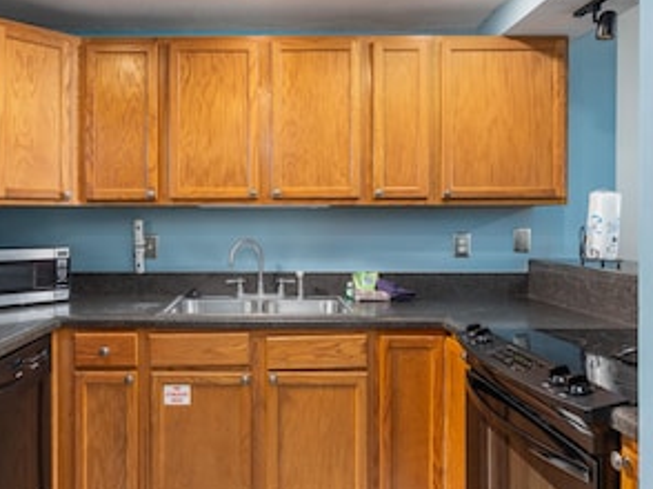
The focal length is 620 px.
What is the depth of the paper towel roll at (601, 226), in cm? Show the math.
Opposite edges: (605, 190), (601, 261)
Physical size ≈ 29.3 cm
Size in pixels = √((605 - 601)² + (261 - 190)²) = 71 px
Depth = focal length · physical size / size in pixels = 620 · 29.3 / 71 = 255.9 cm
